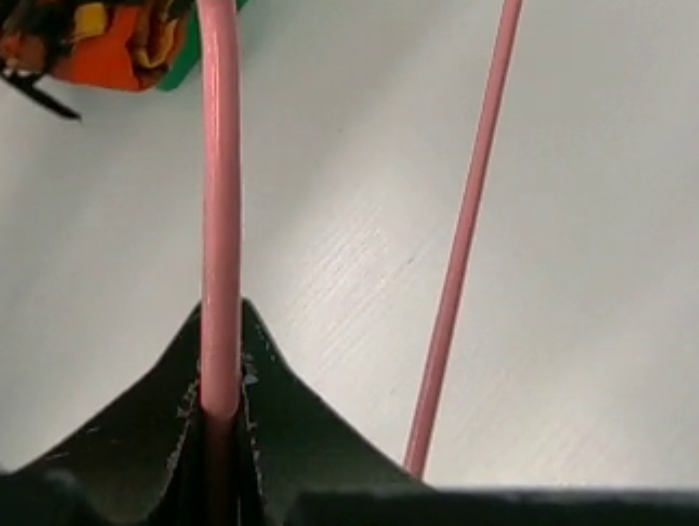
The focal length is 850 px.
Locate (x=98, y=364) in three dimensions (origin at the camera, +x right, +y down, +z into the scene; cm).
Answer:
(-15.5, 6.3, 51.3)

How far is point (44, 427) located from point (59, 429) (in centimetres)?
1.2

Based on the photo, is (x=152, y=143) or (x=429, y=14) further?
(x=152, y=143)

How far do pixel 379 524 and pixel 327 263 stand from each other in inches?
16.87

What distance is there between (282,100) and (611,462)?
25.7 cm

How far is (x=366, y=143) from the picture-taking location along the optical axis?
46.6 centimetres

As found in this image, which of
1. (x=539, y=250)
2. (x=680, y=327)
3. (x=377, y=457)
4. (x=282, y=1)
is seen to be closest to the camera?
(x=377, y=457)

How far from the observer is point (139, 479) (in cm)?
7.6

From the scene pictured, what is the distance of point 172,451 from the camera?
85mm

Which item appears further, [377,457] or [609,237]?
[609,237]

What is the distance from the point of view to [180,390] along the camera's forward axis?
0.337 ft

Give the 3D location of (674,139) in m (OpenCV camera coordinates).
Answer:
(0.147, -0.057, 0.405)

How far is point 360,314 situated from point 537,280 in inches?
3.60

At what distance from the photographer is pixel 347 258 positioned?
18.07 inches

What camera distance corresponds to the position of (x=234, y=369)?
4.28 inches

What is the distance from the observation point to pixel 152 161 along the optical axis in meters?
0.523

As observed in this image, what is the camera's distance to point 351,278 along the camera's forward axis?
17.95 inches
